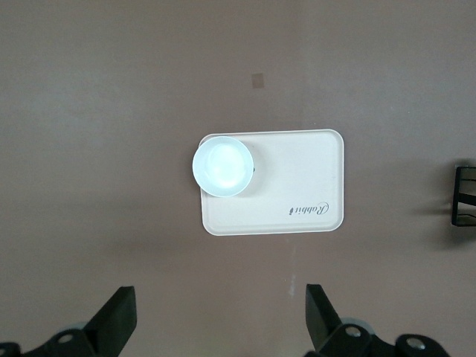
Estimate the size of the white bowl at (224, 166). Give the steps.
True size: about 12.1 cm
Edge pixels: (223, 136), (223, 196)
Size in pixels = 196 - 136 = 60 px
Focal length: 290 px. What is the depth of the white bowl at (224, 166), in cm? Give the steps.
Depth = focal length * true size / size in pixels = 290 * 12.1 / 60 = 58.5 cm
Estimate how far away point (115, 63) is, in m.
0.59
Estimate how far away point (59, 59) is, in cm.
59.1
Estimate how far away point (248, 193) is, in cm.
62.3
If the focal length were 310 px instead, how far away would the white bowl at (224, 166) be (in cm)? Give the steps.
Depth = focal length * true size / size in pixels = 310 * 12.1 / 60 = 62.5 cm
